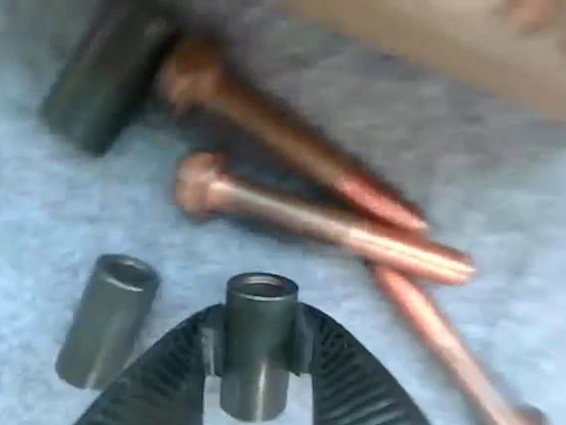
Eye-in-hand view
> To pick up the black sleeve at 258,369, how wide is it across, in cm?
I'd estimate 2.6 centimeters.
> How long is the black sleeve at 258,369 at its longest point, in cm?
3.8 centimeters, roughly.
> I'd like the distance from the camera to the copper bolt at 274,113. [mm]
Depth: 109 millimeters.
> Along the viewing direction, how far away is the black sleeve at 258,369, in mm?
112 millimeters from the camera.
